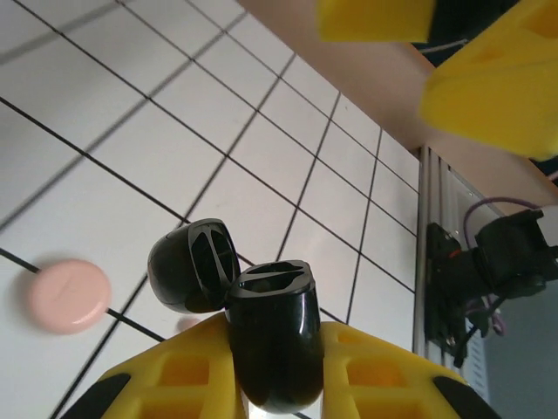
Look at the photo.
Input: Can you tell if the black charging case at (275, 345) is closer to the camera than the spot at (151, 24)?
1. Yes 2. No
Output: 1. Yes
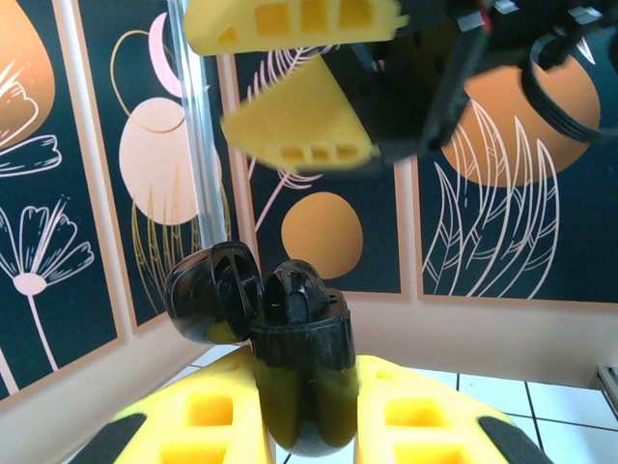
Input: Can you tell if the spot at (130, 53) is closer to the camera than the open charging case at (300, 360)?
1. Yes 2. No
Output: 2. No
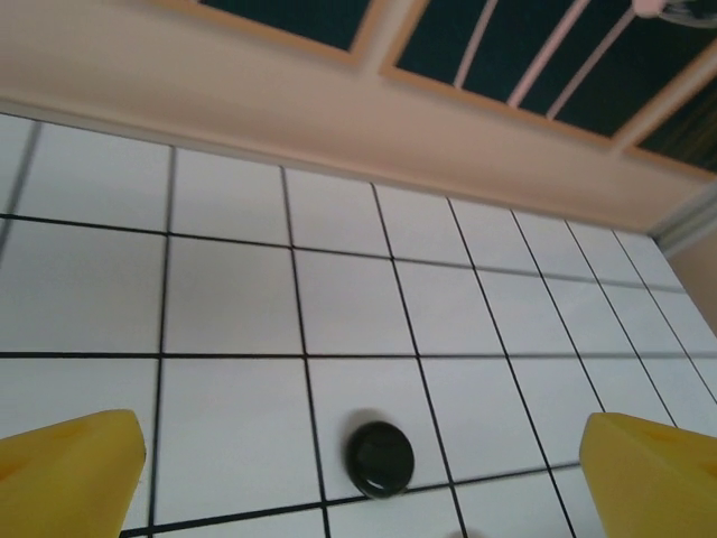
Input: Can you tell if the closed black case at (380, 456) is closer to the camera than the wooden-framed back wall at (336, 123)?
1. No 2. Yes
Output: 2. Yes
